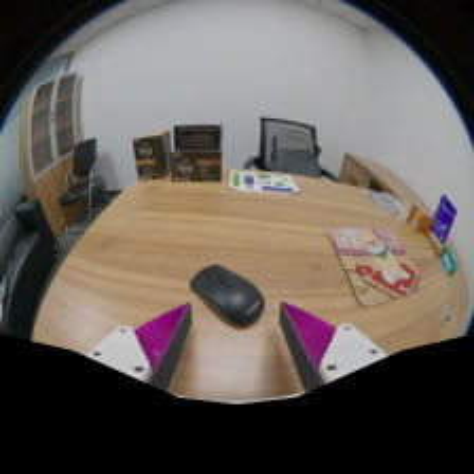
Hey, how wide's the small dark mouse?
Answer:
5.5 cm
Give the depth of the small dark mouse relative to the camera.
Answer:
22.0 cm
